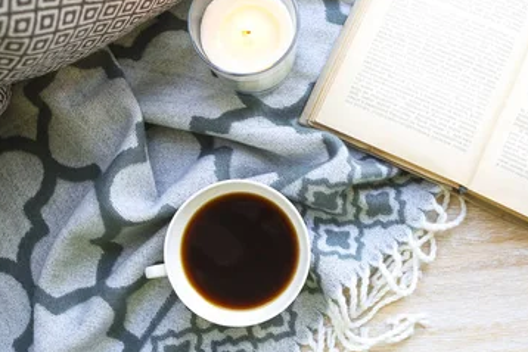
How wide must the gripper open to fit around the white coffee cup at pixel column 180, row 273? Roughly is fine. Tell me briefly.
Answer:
0.09 metres, roughly.
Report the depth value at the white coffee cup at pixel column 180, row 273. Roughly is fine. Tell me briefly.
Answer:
About 0.69 metres.
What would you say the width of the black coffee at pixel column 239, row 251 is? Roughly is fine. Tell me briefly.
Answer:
Somewhere near 0.07 metres.
